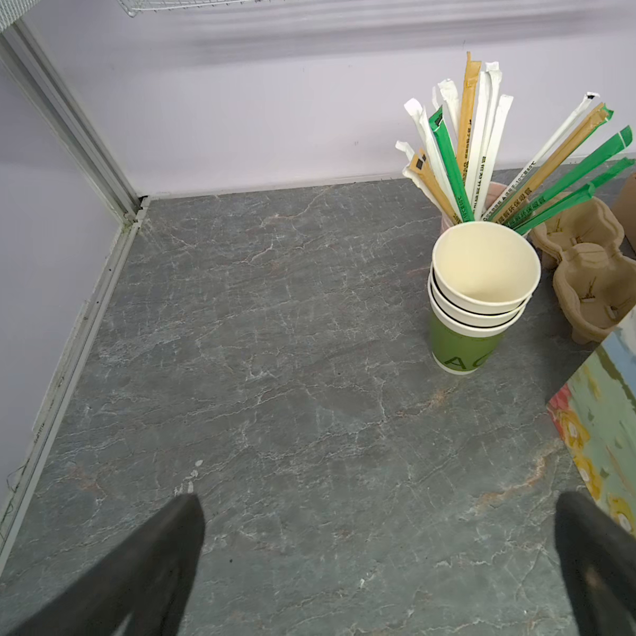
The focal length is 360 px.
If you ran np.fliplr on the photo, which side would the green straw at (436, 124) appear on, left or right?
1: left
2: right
1

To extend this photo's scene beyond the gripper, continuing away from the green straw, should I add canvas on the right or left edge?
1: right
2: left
2

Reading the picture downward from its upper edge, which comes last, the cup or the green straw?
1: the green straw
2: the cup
2

